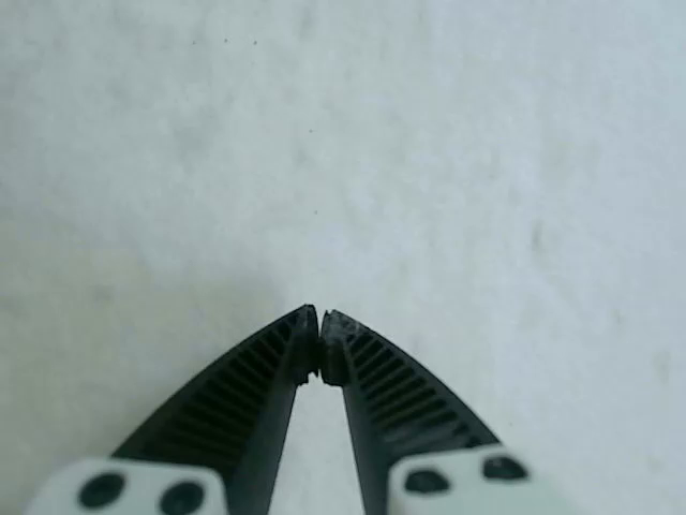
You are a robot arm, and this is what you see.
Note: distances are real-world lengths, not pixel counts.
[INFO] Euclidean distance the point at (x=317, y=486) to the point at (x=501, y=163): 145mm
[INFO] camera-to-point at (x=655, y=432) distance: 206mm
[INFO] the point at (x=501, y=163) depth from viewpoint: 206mm
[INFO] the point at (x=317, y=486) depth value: 163mm
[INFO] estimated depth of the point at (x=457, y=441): 85mm
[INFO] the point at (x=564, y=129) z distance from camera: 220mm
